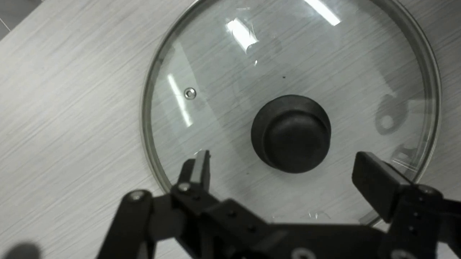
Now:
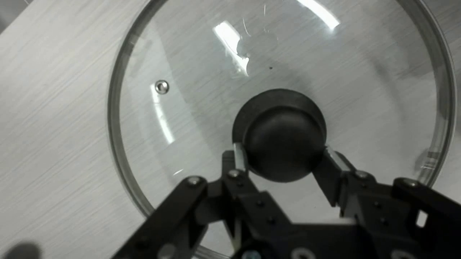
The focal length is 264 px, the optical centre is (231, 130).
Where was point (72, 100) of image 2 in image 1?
[36, 153]
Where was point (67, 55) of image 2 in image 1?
[32, 103]
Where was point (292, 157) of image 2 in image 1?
moved
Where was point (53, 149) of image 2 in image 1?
[13, 206]
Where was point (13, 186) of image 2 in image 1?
out of view
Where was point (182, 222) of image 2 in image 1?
on the gripper
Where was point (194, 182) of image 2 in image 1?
on the gripper
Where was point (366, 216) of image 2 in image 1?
on the gripper
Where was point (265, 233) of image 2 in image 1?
on the gripper
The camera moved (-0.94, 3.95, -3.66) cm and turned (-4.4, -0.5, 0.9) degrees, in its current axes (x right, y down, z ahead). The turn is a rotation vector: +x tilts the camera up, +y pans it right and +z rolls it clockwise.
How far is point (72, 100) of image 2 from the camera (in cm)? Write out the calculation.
In image 1: (36, 153)
Lens distortion: small
With the camera's turn undone = (36, 153) rotated by (4.4, 0.5, -0.9) degrees = (41, 136)
Shift in y = 136 − 100 = 36 px
Pixels from centre = 136 − 130 = 6 px
Depth = (focal length × move down − pixels from centre × move ahead) / shift = (264 × 3.95 − 6 × (-3.66)) / 36 = (1042.8 − (-21.96)) / 36 = 1064.76 / 36 = 29.6 cm
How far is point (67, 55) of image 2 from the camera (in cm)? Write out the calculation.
In image 1: (32, 103)
Lens distortion: small
With the camera's turn undone = (32, 103) rotated by (4.4, 0.5, -0.9) degrees = (33, 86)
Shift in x = 33 − 67 = -34 px
Pixels from centre = 33 − 231 = -198 px
Depth = (focal length × move right − pixels from centre × move ahead) / shift = (264 × (-0.94) − (-198) × (-3.66)) / (-34) = (-248.16 − 724.68) / (-34) = -972.84 / (-34) = 28.6 cm
